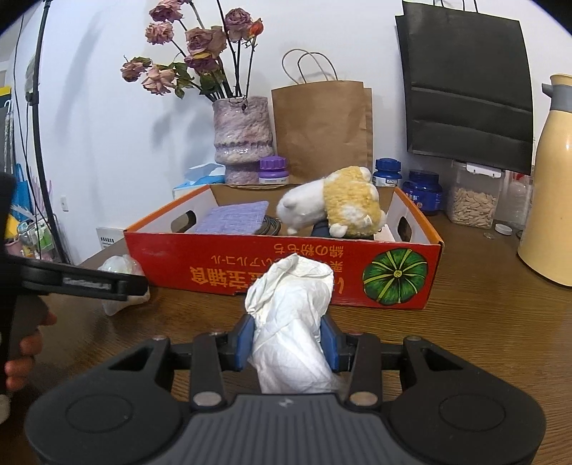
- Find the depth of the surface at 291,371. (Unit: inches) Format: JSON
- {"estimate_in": 4.2}
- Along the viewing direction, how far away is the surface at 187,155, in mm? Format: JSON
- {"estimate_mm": 716}
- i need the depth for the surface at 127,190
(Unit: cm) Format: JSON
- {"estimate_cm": 87.0}
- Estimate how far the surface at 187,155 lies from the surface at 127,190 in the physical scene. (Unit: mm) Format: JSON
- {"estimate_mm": 356}
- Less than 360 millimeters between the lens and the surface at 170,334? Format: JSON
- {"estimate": true}
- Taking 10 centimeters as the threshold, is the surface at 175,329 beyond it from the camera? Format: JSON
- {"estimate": true}
